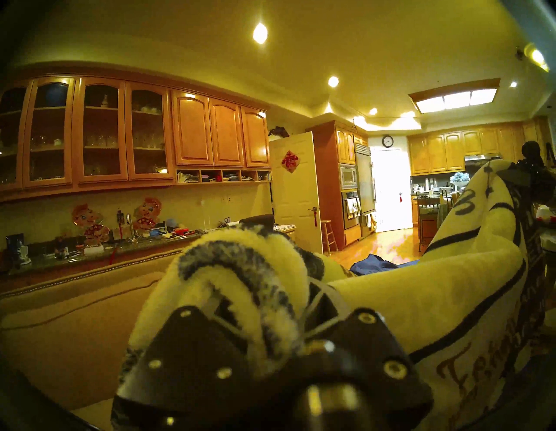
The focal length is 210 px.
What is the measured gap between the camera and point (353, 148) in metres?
4.229

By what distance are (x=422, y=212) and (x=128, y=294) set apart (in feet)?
12.862

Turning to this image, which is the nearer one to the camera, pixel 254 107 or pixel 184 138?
pixel 184 138

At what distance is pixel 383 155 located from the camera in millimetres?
5010

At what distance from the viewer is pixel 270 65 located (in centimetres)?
242.3

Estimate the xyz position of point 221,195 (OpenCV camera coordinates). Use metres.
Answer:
(-0.707, -0.266, 2.672)

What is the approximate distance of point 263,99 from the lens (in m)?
2.694

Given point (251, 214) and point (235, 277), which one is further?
point (251, 214)

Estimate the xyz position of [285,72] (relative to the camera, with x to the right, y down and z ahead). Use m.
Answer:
(0.104, -1.876, 2.597)

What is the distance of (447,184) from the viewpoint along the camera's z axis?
4.558 meters

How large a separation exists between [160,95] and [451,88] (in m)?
4.163

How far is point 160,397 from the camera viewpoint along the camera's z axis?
0.045m

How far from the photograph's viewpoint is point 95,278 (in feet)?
2.190

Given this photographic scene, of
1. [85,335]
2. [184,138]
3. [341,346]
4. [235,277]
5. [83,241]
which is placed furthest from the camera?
[184,138]

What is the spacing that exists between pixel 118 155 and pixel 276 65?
2063 mm

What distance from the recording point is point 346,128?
4011 mm

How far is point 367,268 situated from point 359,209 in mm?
1839

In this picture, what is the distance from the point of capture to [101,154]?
5.094ft

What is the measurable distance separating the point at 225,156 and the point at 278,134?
55.30 inches

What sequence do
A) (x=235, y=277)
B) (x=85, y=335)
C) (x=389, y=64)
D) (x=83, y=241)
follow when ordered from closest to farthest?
1. (x=235, y=277)
2. (x=85, y=335)
3. (x=83, y=241)
4. (x=389, y=64)

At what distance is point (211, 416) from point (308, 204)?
3.074 metres

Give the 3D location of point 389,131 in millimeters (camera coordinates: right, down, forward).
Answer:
(2604, -1974, 4657)

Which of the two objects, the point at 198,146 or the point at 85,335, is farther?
the point at 198,146
